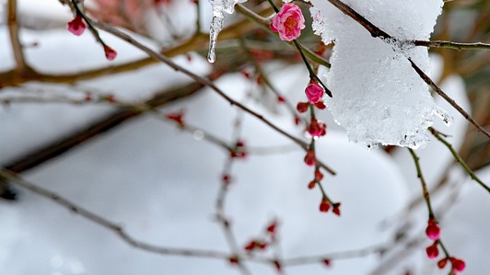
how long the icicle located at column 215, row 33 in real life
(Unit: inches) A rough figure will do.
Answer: 1 in
